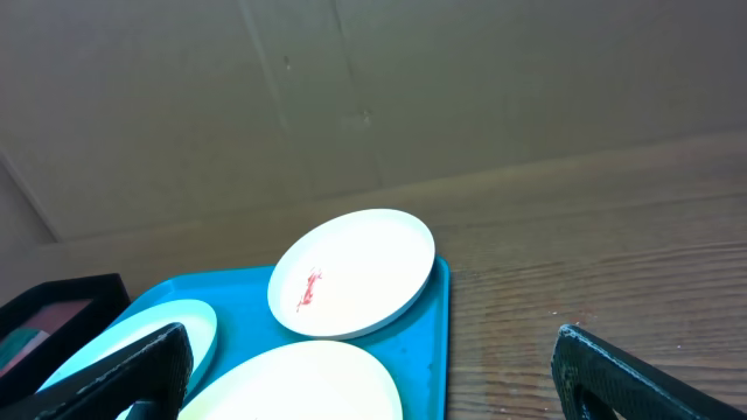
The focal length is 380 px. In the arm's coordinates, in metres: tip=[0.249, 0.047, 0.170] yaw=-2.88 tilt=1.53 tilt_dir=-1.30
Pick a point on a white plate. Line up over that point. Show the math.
White plate: pixel (349, 271)
Spot straight below the gripper: below the image
Offset right in the image ≈ -0.072 m
Offset up in the image ≈ 0.284 m
Image right, in the arm's axes = (cos(yaw), sin(yaw)) = (cos(-2.88), sin(-2.88)) = (-0.966, -0.259)
Image up, in the arm's axes = (-sin(yaw), cos(yaw)) = (0.259, -0.966)
Move = offset right · image right + offset up · image up = -0.072 · (-0.966, -0.259) + 0.284 · (0.259, -0.966) = (0.143, -0.256) m
Goal = tip + move = (0.249, 0.047) + (0.143, -0.256) = (0.392, -0.209) m
Length of the move = √(0.143² + (-0.256)²) = 0.293 m
Lined up before the move (within 0.02 m)? 0.293 ≥ 0.02, so no
